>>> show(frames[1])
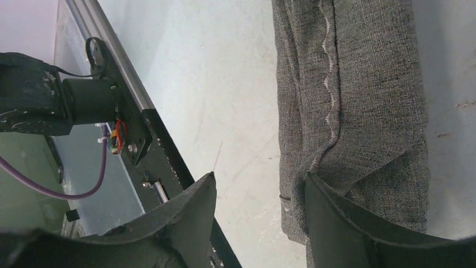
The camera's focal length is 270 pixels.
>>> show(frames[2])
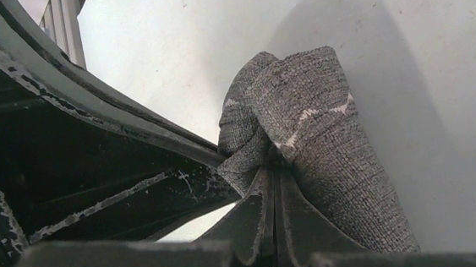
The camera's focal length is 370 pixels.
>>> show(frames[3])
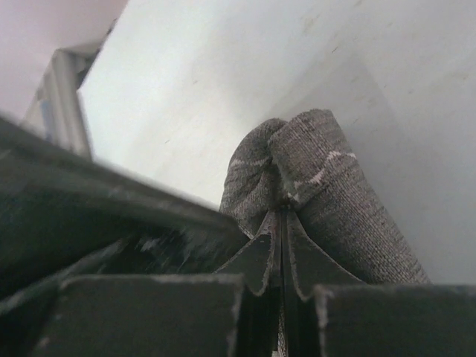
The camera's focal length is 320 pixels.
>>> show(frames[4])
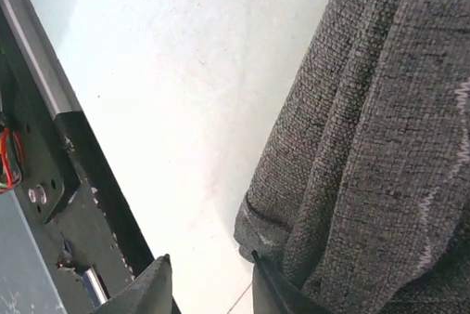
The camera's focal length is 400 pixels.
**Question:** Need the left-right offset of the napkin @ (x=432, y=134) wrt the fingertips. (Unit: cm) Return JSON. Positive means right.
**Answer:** {"right_cm": 4.8}

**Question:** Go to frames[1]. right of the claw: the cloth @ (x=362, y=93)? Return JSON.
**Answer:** {"answer": true}

